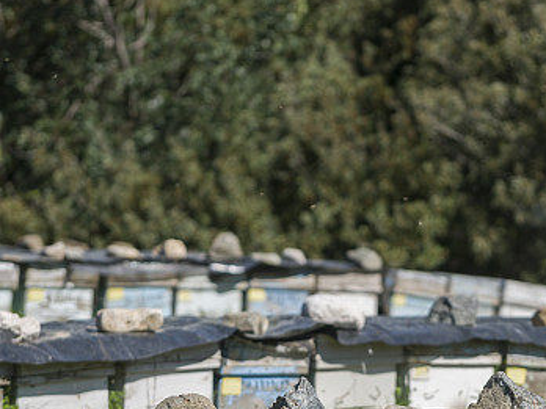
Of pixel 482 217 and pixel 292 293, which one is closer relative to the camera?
pixel 292 293

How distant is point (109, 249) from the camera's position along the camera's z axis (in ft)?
77.9

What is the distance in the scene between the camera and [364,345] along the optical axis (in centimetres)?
1528

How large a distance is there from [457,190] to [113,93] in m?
4.50

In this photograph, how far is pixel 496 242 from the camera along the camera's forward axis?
31218 millimetres

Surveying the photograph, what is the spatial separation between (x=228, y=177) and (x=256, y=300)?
34.3ft

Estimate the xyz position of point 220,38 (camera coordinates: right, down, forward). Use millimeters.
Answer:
(-671, -2126, 33965)

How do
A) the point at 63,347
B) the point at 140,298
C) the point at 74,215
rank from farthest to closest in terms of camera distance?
1. the point at 74,215
2. the point at 140,298
3. the point at 63,347

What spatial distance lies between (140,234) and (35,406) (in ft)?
55.0

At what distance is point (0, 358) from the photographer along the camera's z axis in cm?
1376

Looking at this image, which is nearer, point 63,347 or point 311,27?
point 63,347

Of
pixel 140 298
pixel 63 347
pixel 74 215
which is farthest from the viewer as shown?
pixel 74 215

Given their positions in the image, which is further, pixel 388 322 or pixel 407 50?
pixel 407 50

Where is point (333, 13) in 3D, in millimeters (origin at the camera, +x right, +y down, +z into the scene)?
(818, -2593, 35968)

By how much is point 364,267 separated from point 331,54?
12.6 meters

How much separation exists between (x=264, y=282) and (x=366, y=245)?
1108cm

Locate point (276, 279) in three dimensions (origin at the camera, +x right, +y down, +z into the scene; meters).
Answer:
(0.03, 0.61, 21.35)

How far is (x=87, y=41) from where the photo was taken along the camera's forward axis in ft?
113

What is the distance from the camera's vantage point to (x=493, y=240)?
1230 inches

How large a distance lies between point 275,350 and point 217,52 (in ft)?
61.0

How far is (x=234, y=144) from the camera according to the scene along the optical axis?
107 feet

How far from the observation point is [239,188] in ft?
103
